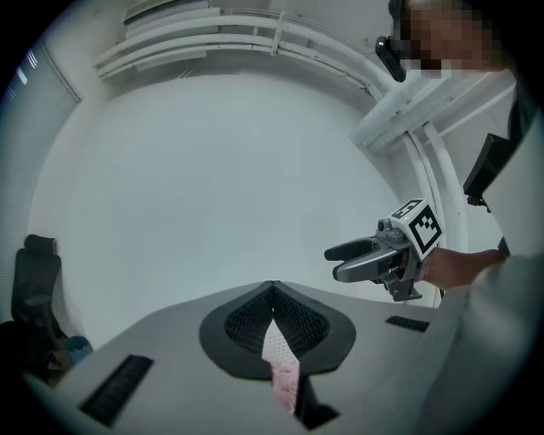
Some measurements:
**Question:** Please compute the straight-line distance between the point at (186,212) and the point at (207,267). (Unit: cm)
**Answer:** Approx. 23.6 centimetres.

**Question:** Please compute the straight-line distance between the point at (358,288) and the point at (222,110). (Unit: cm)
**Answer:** Approx. 121.7 centimetres.

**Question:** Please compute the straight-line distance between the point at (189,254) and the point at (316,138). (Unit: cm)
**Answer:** Approx. 86.3 centimetres.

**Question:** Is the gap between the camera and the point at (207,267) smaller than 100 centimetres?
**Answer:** Yes.

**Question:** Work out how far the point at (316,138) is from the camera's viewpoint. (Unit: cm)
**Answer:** Approx. 65.1 centimetres.

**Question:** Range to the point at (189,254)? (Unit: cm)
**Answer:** Approx. 44.2 centimetres.

